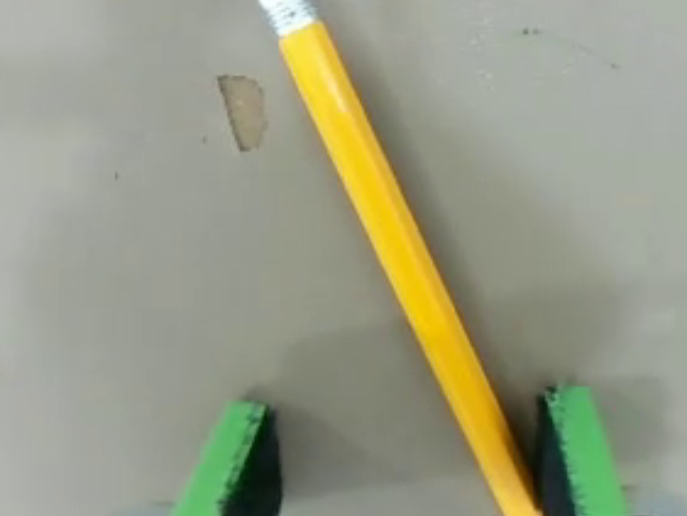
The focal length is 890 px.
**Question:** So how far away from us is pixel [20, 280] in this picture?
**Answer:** Pixel [20, 280] sits about 0.149 meters away.

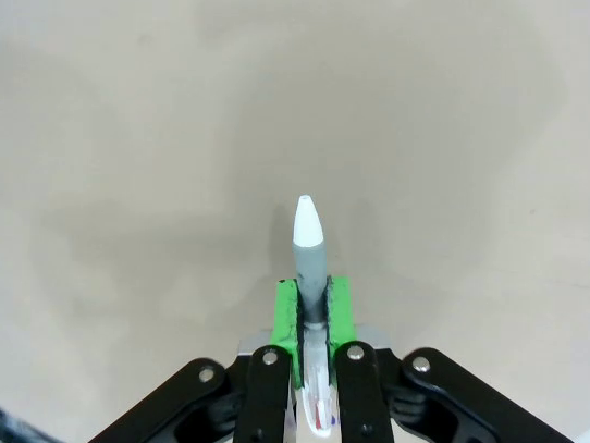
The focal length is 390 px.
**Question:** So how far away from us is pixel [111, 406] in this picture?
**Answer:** Pixel [111, 406] sits about 0.251 meters away.

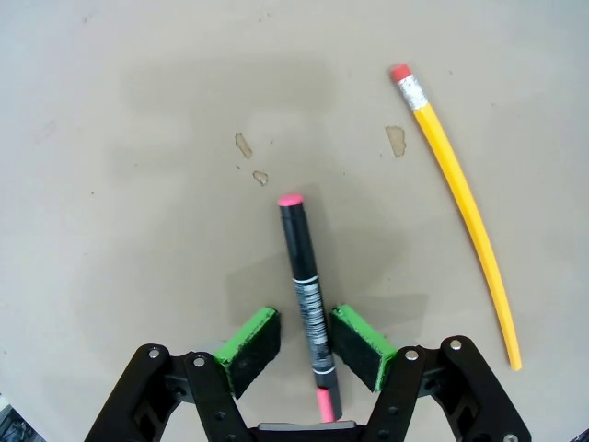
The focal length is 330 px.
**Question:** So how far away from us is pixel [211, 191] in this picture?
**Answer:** Pixel [211, 191] sits about 0.129 meters away.

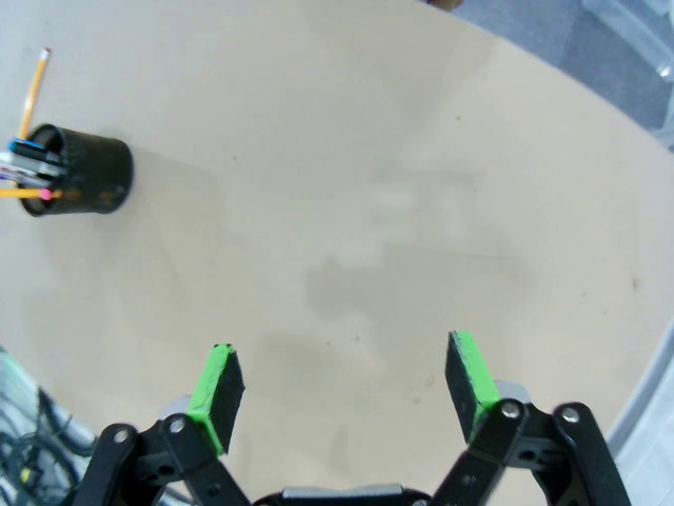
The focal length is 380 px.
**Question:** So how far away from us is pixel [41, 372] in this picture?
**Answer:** Pixel [41, 372] sits about 0.393 meters away.

